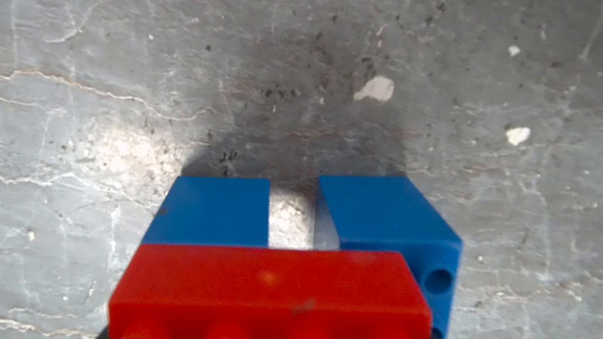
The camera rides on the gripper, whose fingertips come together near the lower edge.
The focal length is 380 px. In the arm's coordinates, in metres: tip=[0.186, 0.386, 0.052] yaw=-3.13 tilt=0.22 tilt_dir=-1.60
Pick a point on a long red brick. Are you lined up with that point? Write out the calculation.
Long red brick: at (268, 306)
Where the gripper would land: (272, 334)
Offset right in the image ~ -0.001 m
Offset up in the image ~ 0.026 m
Image right, in the arm's axes = (cos(yaw), sin(yaw)) = (cos(-3.13), sin(-3.13)) = (-1.000, -0.012)
Image up, in the arm's axes = (-sin(yaw), cos(yaw)) = (0.012, -1.000)
Move = offset right * image right + offset up * image up = -0.001 * (-1.000, -0.012) + 0.026 * (0.012, -1.000) = (0.001, -0.026) m
Target = tip + move = (0.186, 0.386) + (0.001, -0.026) = (0.187, 0.360) m
Length of the move = sqrt(0.001**2 + (-0.026)**2) = 0.026 m
Lined up (within 0.02 m)? 0.026 >= 0.02, so no
